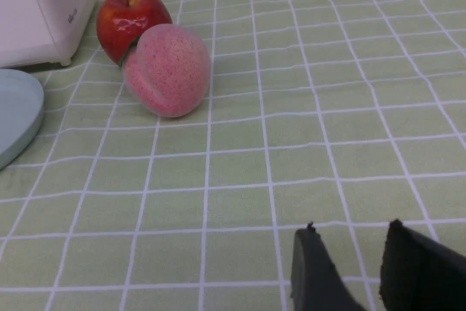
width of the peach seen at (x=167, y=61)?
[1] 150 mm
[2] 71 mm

2

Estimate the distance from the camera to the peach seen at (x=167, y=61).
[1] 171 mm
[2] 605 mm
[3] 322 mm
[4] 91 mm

3

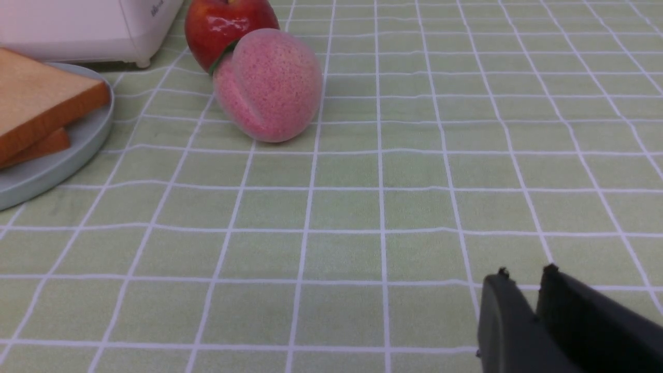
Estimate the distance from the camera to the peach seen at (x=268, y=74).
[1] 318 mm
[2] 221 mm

1

